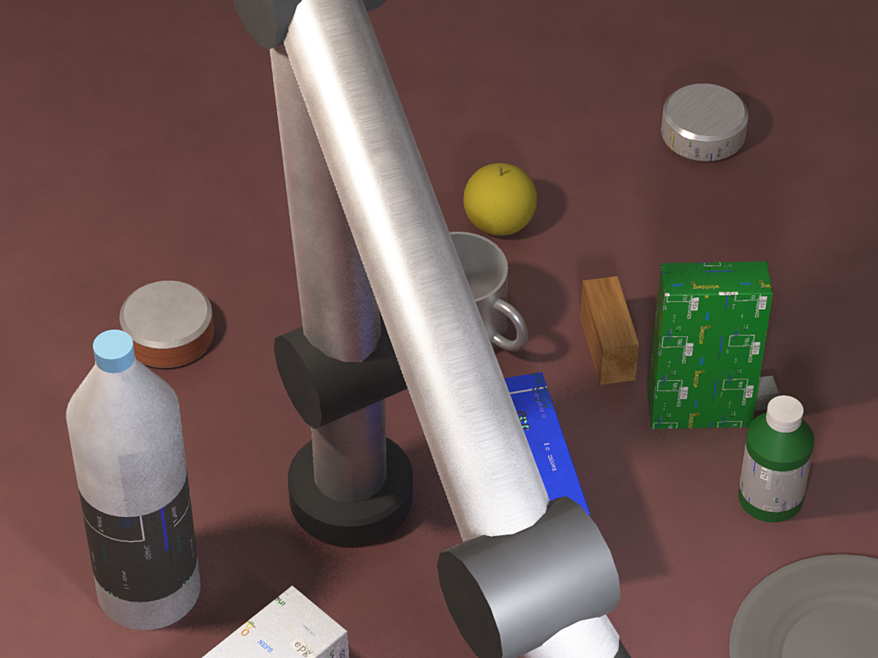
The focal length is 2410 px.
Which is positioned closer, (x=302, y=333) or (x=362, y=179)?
(x=362, y=179)

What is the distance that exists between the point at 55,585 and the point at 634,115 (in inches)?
31.04

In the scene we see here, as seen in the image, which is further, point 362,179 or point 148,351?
point 148,351

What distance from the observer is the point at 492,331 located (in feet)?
7.251

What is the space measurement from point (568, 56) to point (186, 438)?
2.064 ft

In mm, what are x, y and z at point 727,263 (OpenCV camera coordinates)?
(247, -56, 2066)

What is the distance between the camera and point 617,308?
220.4 cm

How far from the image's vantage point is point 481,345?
160.8cm

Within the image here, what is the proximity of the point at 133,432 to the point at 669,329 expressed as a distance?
494 mm

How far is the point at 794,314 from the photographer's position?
2.267m

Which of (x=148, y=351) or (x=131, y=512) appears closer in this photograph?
(x=131, y=512)

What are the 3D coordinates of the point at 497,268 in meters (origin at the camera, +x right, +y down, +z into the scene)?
(0.054, -0.056, 2.226)

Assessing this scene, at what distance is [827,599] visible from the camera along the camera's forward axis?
2040 millimetres

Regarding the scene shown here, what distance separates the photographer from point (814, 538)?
82.31 inches

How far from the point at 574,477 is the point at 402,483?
161 millimetres

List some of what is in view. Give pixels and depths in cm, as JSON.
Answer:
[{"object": "can", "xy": [704, 122], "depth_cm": 239.3}, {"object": "bottle", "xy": [134, 488], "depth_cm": 188.4}]

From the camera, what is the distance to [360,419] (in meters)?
1.993

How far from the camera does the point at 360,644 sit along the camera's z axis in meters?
2.015
